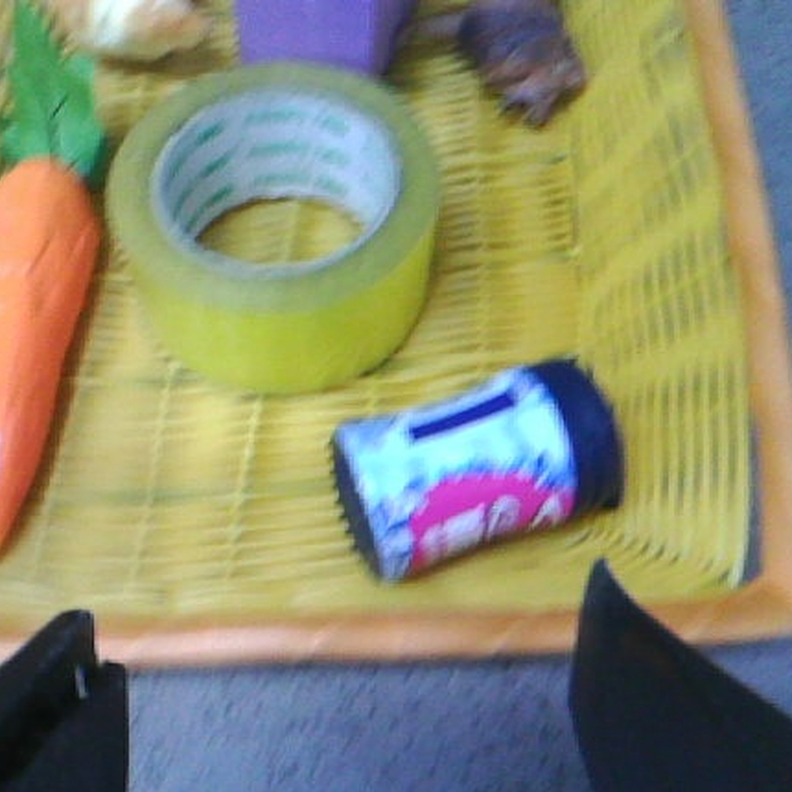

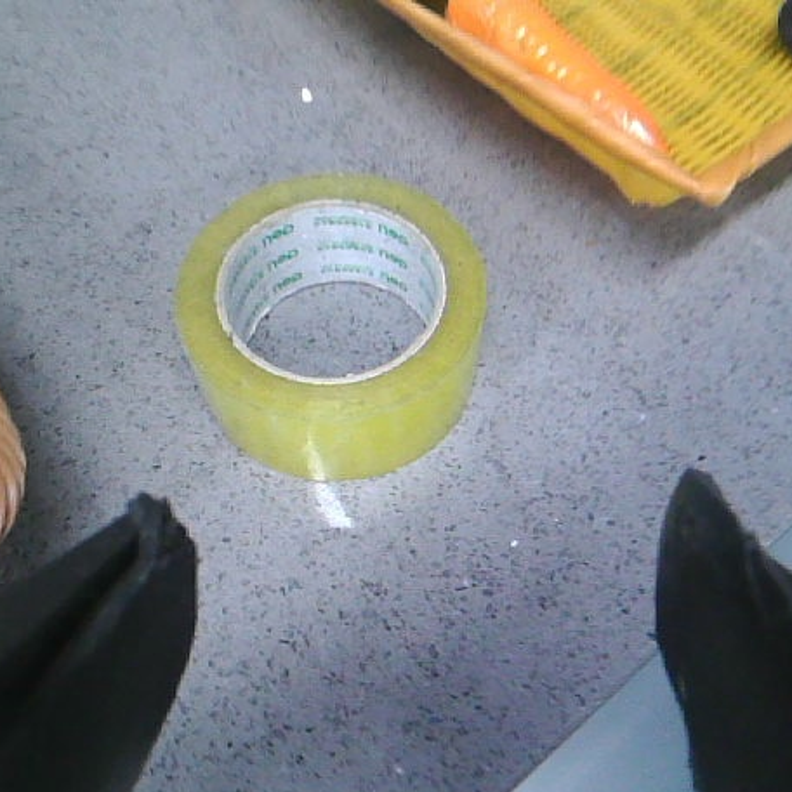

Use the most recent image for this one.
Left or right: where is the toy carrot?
right
